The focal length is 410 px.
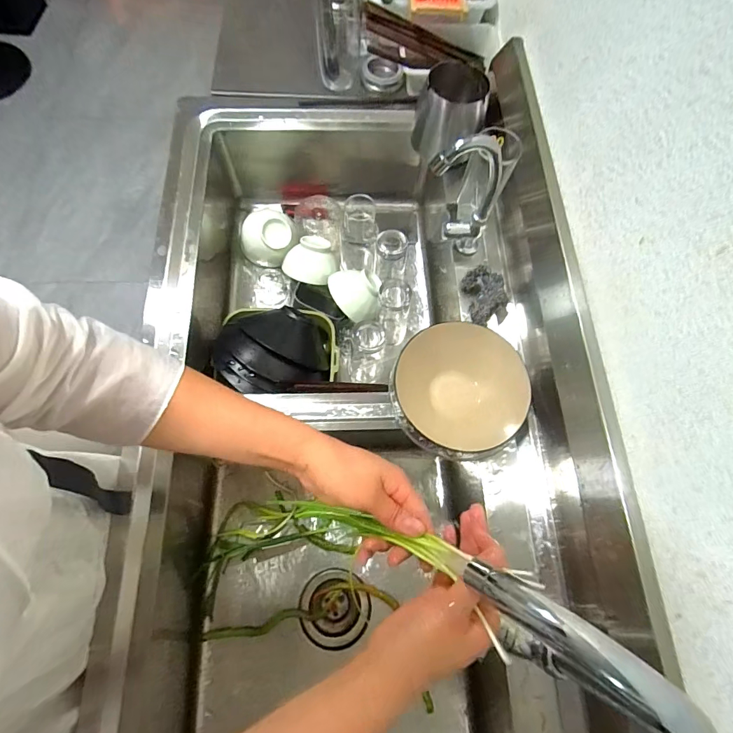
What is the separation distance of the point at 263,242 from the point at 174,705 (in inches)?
28.89

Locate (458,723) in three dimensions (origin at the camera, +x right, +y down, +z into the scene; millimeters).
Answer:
(135, 525, 608)

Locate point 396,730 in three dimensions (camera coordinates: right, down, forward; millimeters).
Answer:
(45, 537, 610)

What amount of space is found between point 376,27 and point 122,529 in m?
0.904

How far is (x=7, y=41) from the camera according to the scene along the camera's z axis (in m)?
1.775

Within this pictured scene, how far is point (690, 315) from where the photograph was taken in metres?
0.368

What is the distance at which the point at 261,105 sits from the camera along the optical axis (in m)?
0.748

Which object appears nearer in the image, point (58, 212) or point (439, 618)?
point (439, 618)

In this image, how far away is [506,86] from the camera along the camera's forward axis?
2.346 feet

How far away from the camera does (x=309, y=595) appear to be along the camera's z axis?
665 mm

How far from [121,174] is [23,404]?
1.601 m

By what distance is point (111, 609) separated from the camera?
48.0cm

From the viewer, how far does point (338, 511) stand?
1.248 ft

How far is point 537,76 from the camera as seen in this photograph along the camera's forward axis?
24.98 inches

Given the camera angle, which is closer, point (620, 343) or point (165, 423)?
point (165, 423)

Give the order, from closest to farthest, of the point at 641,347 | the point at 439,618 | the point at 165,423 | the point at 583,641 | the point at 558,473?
the point at 583,641 < the point at 439,618 < the point at 165,423 < the point at 641,347 < the point at 558,473

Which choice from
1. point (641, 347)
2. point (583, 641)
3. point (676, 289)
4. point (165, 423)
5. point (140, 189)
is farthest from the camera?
point (140, 189)

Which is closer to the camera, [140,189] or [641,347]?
[641,347]

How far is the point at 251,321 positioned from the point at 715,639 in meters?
0.644

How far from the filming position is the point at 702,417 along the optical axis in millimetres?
353

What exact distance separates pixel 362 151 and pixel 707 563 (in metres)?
0.905

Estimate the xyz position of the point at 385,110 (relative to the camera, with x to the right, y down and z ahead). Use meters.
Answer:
(0.035, -0.471, 0.761)

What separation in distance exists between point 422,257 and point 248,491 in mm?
561
